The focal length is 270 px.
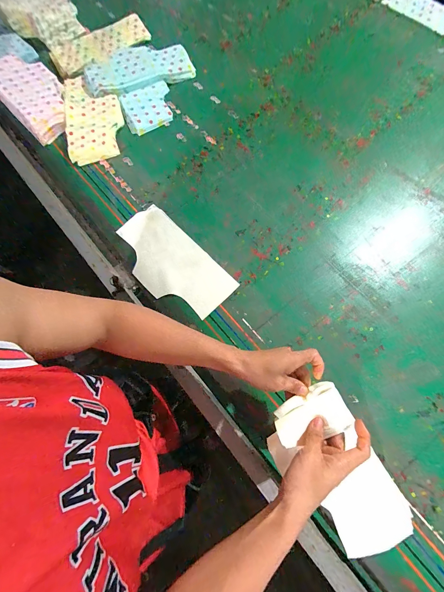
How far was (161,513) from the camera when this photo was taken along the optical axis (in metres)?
0.50

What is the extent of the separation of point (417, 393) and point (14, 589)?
0.60 m

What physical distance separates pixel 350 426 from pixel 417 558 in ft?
0.85

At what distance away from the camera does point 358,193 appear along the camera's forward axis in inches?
25.04

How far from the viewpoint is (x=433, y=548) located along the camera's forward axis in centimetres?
43.1

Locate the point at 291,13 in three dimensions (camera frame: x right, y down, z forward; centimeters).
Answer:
(24.6, -99.7, 94.1)

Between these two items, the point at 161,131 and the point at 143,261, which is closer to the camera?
the point at 143,261

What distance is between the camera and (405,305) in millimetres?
546

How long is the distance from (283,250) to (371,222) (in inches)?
8.40

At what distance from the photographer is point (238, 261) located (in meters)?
0.60

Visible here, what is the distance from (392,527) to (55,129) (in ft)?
3.69

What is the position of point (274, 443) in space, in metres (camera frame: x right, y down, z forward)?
(0.090, 0.257, 0.464)

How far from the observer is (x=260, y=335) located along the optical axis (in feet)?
1.80

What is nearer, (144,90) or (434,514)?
(434,514)

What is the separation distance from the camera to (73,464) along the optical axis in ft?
0.88

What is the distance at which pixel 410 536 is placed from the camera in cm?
42.8

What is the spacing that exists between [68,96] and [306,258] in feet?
2.54

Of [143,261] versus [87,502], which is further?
[143,261]

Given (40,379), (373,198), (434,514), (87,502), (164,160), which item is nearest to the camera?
(40,379)

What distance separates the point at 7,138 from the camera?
2.166 feet

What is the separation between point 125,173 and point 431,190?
2.447ft

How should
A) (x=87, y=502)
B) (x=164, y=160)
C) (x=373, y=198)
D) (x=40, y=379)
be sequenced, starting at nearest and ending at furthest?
(x=40, y=379)
(x=87, y=502)
(x=373, y=198)
(x=164, y=160)

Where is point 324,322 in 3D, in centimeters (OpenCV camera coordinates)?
(21.1, 5.4, 54.9)
